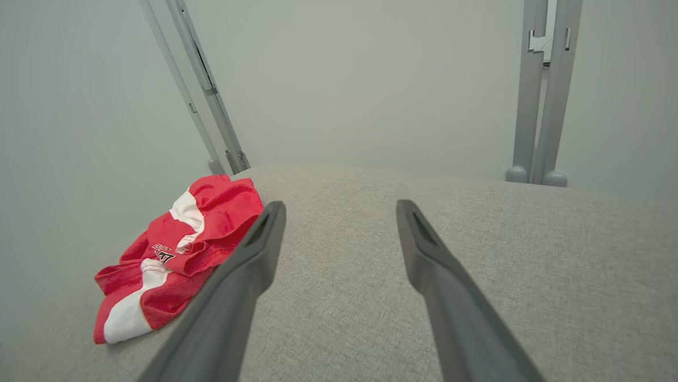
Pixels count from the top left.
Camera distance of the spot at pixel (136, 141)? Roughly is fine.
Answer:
90 cm from the camera.
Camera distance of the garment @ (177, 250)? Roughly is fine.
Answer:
32 cm from the camera.
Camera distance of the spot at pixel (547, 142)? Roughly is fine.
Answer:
56 cm from the camera.
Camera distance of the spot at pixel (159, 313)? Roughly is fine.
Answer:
26 cm from the camera.
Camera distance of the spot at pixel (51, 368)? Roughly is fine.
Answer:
26 cm from the camera.
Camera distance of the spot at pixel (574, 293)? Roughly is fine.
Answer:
20 cm from the camera.
